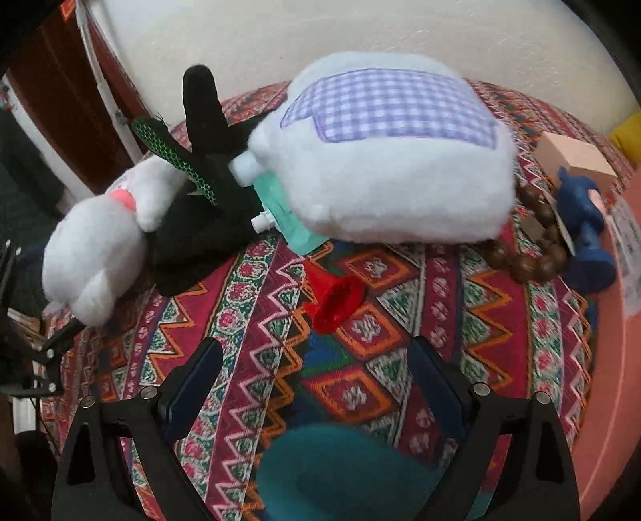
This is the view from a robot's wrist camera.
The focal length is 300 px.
How far is the surface at 553,427 located from the surface at 528,464?
1) 1.3 inches
2) 6.1 inches
3) 0.6 inches
4) 2.9 inches

3

How far is the surface at 144,402 located from the surface at 452,431?
1) 12.1 inches
2) 6.2 inches
3) 3.1 inches

3

How far is the surface at 503,457 located from the surface at 183,387?
1) 4.4 inches
2) 9.4 inches
3) 2.0 inches

1

